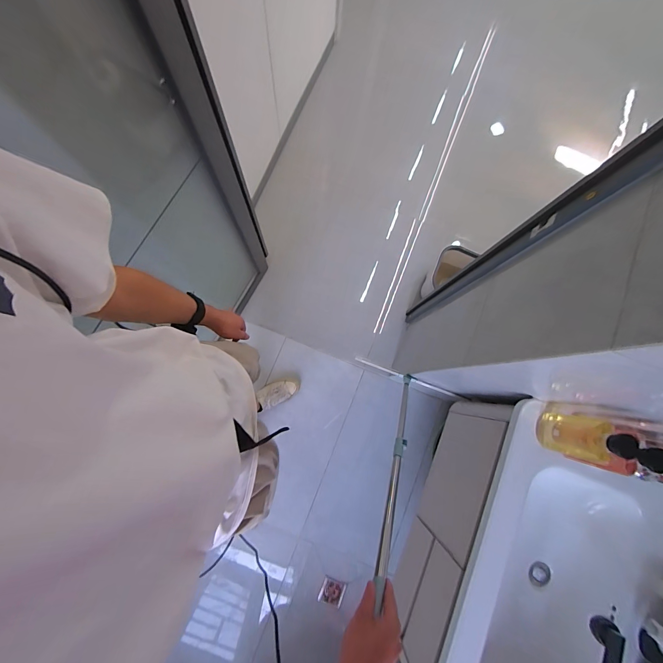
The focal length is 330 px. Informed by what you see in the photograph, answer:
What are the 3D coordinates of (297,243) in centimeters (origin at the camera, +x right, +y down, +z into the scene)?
(-20.5, -53.2, 200.7)

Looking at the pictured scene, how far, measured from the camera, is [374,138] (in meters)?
2.051

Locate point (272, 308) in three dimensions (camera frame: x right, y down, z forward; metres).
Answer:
(-0.314, -0.123, 1.778)

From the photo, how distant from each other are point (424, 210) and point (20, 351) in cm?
203.6

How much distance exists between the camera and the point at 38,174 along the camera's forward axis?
325 mm

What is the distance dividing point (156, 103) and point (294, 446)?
1742mm

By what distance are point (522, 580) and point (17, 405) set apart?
1204mm

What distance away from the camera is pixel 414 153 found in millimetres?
2070

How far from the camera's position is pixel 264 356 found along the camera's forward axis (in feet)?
5.585

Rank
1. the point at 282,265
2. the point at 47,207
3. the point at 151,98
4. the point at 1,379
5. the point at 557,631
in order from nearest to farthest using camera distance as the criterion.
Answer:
the point at 1,379, the point at 47,207, the point at 557,631, the point at 151,98, the point at 282,265

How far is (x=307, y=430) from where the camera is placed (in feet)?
5.726

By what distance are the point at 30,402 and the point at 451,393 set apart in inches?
51.73

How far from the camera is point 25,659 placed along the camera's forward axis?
170 millimetres

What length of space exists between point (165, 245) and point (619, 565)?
1357 mm

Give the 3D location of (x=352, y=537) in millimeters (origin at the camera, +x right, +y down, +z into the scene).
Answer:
(98, 982, 1585)

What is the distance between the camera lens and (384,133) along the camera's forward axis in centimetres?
206.5

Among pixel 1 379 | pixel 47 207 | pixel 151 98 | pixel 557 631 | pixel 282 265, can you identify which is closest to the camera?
pixel 1 379

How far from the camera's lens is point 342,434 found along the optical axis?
1.738m

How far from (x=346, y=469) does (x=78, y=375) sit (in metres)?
1.655

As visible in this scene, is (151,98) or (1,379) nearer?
(1,379)

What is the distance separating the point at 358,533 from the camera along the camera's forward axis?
1585 mm

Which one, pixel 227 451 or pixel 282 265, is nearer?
pixel 227 451
